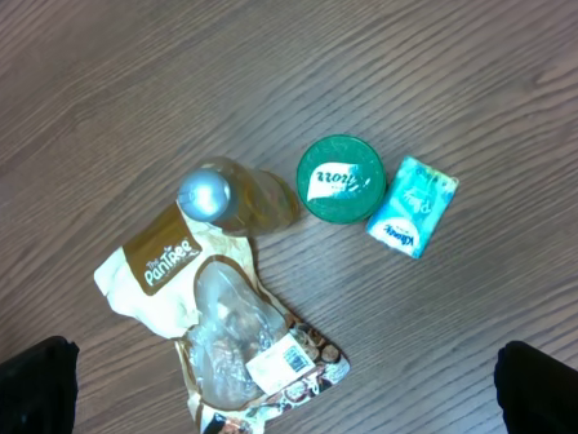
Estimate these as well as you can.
What's the grasp width for the green-lidded jar (millimetres)? Roughly is fine. Leave out the unit.
=> 63
Of the two, the green-lidded jar and the teal wipes packet, which one is farther back?
=> teal wipes packet
